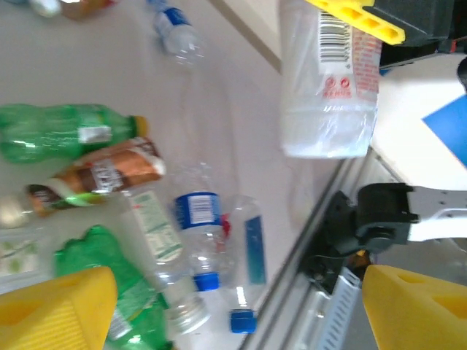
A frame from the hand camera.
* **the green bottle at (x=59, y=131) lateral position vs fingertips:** 7.3 inches left
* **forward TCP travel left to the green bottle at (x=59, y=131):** 8.5 inches
